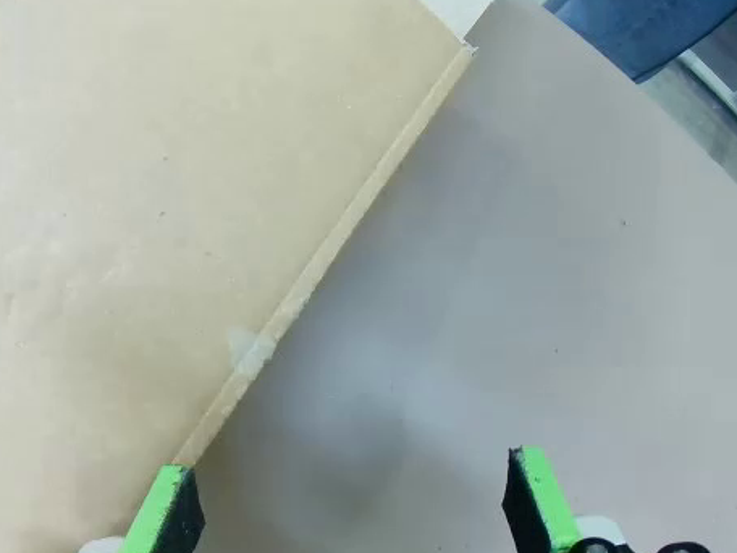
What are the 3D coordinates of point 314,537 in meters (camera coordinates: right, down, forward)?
(-0.023, 0.117, 0.243)

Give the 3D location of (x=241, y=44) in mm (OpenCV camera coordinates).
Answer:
(-34, -65, 151)

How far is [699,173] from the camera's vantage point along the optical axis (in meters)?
0.33

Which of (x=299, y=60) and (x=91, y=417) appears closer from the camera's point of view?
(x=91, y=417)

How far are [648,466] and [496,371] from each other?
0.11m

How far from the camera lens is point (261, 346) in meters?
0.15

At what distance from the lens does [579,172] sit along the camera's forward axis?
0.31 meters

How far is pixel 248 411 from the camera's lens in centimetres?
24.9

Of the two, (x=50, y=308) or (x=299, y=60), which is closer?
(x=50, y=308)

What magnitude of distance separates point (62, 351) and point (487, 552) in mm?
218

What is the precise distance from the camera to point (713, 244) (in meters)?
0.32

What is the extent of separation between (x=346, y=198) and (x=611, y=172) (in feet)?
0.70

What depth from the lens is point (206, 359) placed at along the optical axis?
14.6 cm

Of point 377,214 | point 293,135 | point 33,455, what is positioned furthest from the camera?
point 377,214

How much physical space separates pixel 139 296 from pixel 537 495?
0.10 m

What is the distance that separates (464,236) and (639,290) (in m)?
0.11

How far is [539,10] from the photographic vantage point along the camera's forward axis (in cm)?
33.1

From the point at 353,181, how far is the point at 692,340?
0.25 m

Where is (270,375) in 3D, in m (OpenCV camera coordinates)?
(-0.043, 0.044, 0.254)

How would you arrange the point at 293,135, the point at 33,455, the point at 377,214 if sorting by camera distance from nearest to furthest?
the point at 33,455, the point at 293,135, the point at 377,214

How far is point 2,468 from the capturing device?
11.9 cm

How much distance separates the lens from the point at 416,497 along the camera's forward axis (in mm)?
256
